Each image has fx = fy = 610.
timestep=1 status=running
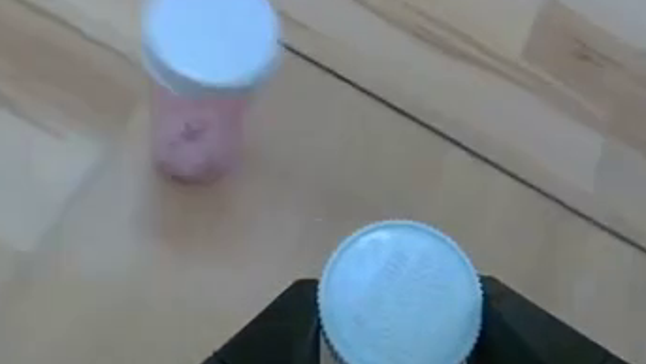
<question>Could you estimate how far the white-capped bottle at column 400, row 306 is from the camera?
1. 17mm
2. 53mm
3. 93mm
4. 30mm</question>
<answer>3.</answer>
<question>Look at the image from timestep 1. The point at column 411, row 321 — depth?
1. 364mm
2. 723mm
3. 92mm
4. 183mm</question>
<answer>3.</answer>
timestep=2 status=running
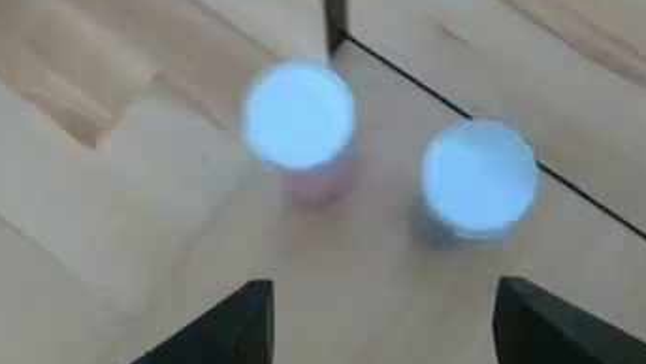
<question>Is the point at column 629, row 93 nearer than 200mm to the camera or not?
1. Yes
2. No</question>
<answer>2.</answer>
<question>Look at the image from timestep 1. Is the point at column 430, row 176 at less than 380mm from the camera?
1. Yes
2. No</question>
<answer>1.</answer>
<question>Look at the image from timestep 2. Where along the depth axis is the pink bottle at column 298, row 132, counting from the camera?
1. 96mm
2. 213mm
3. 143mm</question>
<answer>3.</answer>
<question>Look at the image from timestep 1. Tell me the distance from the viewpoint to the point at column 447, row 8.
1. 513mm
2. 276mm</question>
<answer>2.</answer>
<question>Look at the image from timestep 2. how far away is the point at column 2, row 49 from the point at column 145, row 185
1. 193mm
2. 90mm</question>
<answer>2.</answer>
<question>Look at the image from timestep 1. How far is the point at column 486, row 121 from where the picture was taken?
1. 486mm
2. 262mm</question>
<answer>2.</answer>
